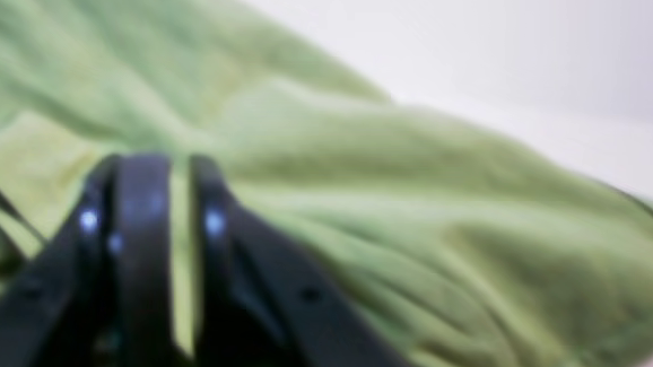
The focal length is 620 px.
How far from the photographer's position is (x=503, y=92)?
0.802 feet

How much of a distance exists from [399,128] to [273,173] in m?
0.041

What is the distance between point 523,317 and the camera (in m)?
0.204

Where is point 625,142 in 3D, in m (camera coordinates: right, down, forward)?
(0.107, -0.013, 0.264)

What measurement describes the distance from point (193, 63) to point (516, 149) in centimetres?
10.3

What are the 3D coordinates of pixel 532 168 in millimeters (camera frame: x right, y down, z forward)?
(61, -3, 213)

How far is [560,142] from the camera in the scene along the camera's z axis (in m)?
0.251

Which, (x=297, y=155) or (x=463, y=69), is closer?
(x=297, y=155)

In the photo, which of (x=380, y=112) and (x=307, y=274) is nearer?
(x=307, y=274)

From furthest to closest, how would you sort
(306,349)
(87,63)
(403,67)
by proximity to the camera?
(403,67) → (87,63) → (306,349)

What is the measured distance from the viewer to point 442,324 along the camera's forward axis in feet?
0.613

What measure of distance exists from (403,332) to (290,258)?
0.104 metres

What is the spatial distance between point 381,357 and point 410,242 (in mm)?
115

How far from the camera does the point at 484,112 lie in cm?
23.9

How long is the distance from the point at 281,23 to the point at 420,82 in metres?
0.053

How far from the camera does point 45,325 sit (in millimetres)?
70

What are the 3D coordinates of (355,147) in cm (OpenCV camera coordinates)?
(0.7, -1.0, 19.3)

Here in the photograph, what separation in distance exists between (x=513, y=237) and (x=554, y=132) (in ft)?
0.212

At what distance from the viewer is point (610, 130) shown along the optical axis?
262 millimetres

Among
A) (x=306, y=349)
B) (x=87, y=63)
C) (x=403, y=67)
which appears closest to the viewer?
(x=306, y=349)

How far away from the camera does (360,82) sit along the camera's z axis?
0.205m

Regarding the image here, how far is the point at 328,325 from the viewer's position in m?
0.078

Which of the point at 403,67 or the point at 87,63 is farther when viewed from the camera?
the point at 403,67
